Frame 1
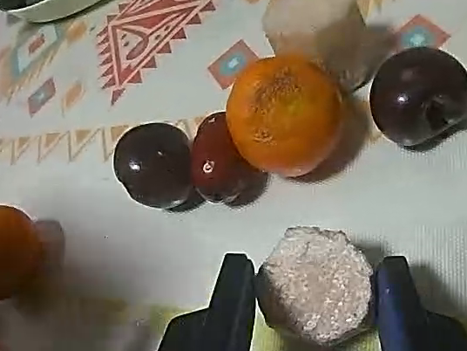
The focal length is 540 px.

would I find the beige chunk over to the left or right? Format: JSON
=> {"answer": "right"}
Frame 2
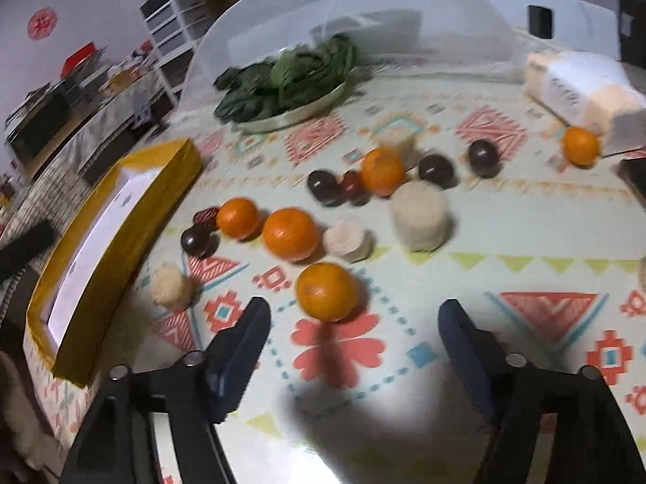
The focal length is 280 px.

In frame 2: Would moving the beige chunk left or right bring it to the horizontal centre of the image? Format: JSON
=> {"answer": "right"}
